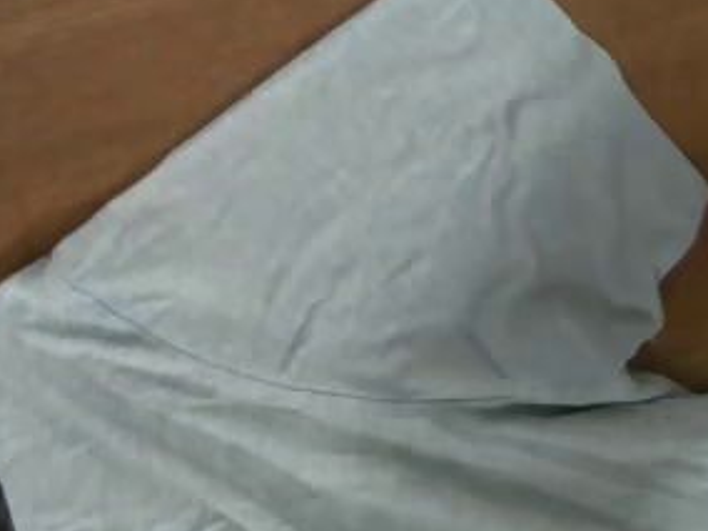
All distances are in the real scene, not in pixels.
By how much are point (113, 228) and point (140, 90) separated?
0.184 ft

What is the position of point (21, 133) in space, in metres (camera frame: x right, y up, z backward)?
(-0.126, 0.051, -0.316)

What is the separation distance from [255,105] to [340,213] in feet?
0.18

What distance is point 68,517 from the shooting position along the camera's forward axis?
0.30 meters

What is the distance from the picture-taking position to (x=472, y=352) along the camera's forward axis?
1.056 feet

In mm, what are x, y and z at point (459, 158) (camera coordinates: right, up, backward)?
(45, 45, -335)

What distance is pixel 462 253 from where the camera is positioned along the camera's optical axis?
1.077ft

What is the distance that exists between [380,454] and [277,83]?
15.2cm

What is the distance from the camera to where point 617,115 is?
345 mm

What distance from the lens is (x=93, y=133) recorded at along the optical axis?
1.046 feet

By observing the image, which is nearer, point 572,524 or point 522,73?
point 572,524

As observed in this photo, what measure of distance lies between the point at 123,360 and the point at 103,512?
5.4cm

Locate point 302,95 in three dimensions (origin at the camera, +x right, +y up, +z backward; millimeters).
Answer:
(-20, 69, -330)

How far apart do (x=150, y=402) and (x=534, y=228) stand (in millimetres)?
166

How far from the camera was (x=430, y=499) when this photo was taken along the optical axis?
31.2 centimetres

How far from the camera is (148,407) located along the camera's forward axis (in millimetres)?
306

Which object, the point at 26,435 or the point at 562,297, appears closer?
the point at 26,435

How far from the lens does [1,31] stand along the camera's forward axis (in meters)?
0.32

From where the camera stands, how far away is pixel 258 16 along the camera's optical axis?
1.095 feet

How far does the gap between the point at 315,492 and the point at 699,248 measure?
0.19 meters

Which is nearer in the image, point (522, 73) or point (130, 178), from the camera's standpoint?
point (130, 178)
